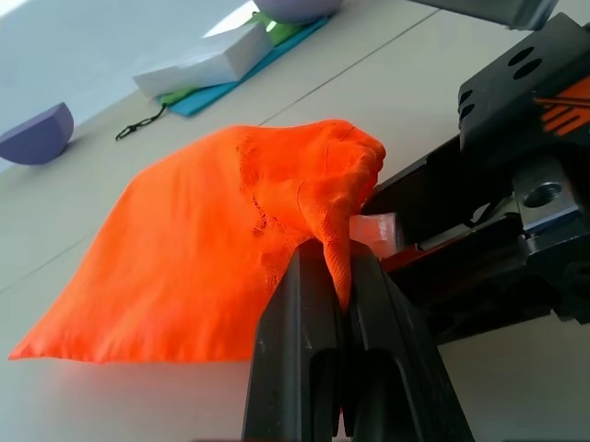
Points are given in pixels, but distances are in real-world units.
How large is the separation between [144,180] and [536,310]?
178mm

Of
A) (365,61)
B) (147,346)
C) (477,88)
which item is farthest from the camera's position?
(365,61)

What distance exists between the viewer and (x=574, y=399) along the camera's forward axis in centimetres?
8.9

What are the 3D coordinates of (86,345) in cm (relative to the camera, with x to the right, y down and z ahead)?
(-8.8, 5.2, 15.4)

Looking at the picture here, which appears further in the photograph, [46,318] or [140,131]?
[140,131]

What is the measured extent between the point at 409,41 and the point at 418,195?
0.222 metres

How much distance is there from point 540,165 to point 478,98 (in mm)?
31

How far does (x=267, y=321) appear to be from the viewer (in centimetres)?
6.5

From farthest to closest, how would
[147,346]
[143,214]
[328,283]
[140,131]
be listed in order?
[140,131] > [143,214] > [147,346] > [328,283]

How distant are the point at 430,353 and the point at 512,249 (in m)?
0.035

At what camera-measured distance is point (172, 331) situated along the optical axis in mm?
134

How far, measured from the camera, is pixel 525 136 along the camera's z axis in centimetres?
8.8

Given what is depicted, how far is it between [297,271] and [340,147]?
5.8 cm

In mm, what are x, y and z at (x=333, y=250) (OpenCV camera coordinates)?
(8, 5, 75)

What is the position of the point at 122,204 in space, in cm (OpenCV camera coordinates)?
(-9.2, -1.0, 19.5)

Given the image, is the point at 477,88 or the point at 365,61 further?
the point at 365,61

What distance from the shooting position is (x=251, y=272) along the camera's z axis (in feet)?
0.375

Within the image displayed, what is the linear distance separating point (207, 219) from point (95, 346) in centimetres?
7.4

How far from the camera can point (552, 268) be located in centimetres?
7.4

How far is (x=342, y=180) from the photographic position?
0.314ft

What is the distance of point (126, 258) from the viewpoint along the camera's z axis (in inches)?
6.82

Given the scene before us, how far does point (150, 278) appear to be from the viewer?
0.154 m

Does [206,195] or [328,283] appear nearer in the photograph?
[328,283]
